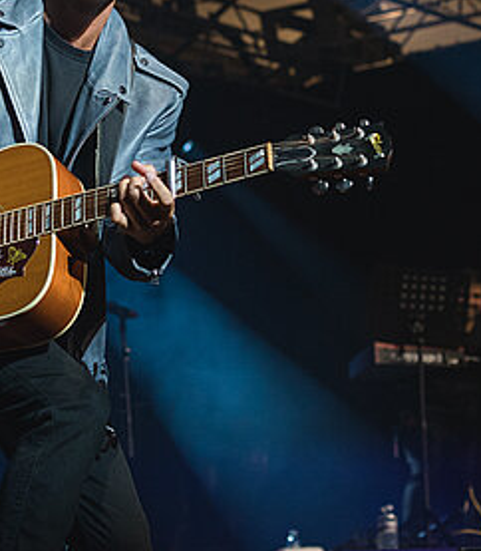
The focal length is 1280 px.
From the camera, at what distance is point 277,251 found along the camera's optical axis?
15431 millimetres

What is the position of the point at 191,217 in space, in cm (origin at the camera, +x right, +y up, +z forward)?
(-56, 66, 1468)

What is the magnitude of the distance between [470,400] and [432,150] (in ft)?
22.0

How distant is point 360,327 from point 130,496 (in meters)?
12.2

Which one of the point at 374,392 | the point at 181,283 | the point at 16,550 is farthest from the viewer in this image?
the point at 181,283

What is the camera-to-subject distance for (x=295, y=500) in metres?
13.3

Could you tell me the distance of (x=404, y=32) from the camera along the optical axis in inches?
574

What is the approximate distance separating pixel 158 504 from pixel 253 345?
290cm

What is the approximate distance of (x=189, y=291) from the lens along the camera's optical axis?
555 inches

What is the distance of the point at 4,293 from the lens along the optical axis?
9.08ft

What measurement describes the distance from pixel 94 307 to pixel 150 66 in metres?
0.66

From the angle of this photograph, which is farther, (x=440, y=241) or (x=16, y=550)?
(x=440, y=241)

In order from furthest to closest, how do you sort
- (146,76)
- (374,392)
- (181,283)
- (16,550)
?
(181,283), (374,392), (146,76), (16,550)

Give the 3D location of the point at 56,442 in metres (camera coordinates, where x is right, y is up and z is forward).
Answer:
(-0.39, -0.35, 2.71)

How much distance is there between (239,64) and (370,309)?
7206 millimetres

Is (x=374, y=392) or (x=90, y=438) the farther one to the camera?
(x=374, y=392)

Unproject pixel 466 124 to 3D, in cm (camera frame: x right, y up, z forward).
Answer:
(266, 178, 1511)

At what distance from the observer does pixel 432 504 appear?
881cm

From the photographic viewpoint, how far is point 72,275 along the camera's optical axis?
286cm

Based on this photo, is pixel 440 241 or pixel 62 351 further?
pixel 440 241

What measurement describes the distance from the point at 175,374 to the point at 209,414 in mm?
534

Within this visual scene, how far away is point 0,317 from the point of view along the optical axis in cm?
272

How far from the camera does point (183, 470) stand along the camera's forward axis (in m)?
12.8
